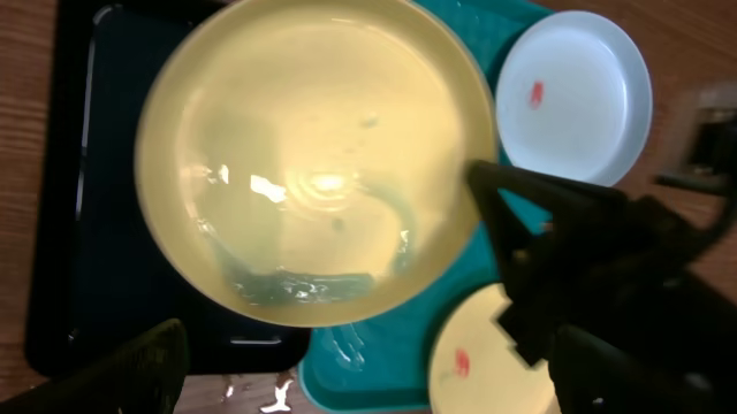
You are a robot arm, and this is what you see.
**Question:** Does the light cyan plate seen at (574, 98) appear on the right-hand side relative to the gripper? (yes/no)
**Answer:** Yes.

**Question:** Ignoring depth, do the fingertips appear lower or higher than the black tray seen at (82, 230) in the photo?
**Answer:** Lower.

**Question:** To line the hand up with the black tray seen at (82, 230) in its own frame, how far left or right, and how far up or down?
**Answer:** 8.4 inches left / 2.5 inches down.

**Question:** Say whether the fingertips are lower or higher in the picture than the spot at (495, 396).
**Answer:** Higher.

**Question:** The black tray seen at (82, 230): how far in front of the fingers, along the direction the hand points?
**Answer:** Roughly 6.6 inches.

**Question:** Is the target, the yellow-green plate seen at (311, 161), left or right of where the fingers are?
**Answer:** Left.

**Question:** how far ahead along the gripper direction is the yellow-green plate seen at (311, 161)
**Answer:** Roughly 5.1 inches.

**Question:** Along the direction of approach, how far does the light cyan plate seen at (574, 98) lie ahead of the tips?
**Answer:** Roughly 13.4 inches.

